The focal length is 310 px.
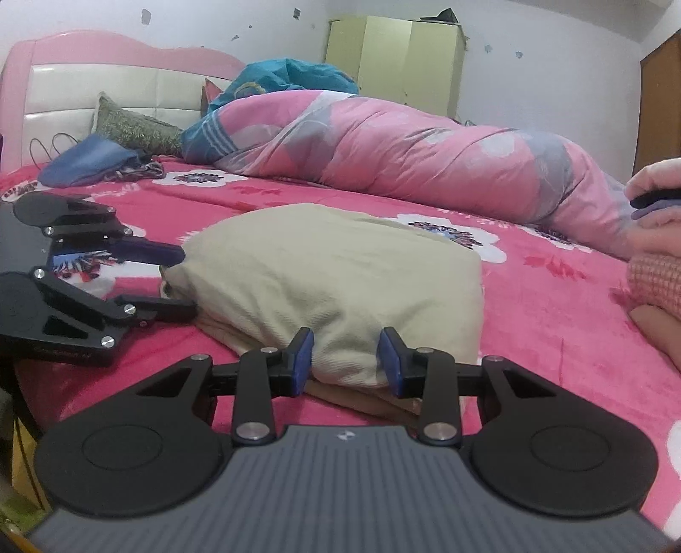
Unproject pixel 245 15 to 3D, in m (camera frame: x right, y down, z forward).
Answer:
(-0.607, -1.489, 1.427)

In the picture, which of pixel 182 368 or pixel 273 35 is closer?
pixel 182 368

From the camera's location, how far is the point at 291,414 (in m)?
0.146

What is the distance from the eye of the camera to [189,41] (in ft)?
3.907

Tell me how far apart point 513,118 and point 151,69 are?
2519 millimetres

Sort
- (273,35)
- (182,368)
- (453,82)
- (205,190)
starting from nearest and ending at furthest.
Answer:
1. (182,368)
2. (205,190)
3. (273,35)
4. (453,82)

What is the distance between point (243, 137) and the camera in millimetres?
824

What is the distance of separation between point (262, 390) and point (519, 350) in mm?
225

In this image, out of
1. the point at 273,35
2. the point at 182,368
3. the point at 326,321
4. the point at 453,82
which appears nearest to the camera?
the point at 182,368

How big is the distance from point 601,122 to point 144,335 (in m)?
2.987

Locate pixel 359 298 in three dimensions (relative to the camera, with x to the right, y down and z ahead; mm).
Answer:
(7, 18, 159)

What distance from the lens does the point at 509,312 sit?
294 mm

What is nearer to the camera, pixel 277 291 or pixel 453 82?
pixel 277 291

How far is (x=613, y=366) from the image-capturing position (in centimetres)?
21.3

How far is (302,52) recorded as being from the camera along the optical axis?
2012mm

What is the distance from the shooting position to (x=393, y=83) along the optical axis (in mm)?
2132

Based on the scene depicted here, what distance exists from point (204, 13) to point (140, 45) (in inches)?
17.82

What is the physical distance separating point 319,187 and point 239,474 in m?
0.768

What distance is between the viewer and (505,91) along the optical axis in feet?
6.973

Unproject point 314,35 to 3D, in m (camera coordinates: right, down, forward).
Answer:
(-0.250, -1.795, 2.062)

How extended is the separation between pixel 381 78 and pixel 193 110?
1.458m

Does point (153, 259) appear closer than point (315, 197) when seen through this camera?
Yes

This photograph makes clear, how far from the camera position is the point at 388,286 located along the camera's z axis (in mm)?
176
